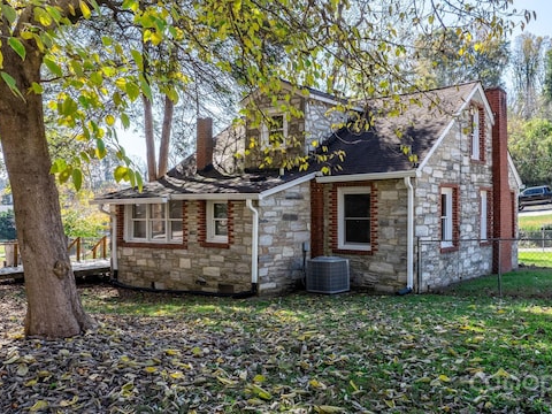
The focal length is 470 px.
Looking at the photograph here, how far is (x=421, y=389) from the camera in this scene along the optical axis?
405cm

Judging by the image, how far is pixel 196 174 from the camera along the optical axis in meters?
15.4

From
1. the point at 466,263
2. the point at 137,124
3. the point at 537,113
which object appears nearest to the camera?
the point at 466,263

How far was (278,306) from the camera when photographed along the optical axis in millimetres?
9373

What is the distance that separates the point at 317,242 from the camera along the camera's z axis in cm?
1231

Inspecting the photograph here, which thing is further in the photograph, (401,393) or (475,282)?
(475,282)

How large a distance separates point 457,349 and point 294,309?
399 centimetres

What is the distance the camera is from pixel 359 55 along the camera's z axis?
19.6ft

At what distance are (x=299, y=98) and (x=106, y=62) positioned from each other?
30.7ft

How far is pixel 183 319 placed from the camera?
7.54 m

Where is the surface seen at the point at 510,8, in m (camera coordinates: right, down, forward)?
(2.66, -2.25, 5.21)

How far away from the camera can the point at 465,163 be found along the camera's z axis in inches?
507

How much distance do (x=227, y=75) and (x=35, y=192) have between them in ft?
27.2

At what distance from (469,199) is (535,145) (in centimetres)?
2941

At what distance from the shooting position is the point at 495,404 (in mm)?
3688

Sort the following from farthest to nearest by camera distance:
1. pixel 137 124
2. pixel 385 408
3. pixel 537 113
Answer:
1. pixel 537 113
2. pixel 137 124
3. pixel 385 408

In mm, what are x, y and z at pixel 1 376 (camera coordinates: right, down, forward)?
(-2296, 1425, 4119)

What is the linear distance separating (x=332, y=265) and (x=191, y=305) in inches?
129

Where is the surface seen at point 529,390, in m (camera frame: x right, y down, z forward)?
(2.15, 1.56, 3.89)

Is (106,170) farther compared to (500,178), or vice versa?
(106,170)

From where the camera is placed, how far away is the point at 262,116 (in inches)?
289

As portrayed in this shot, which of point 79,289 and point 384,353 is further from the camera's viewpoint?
point 79,289

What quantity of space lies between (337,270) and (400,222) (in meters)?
1.85
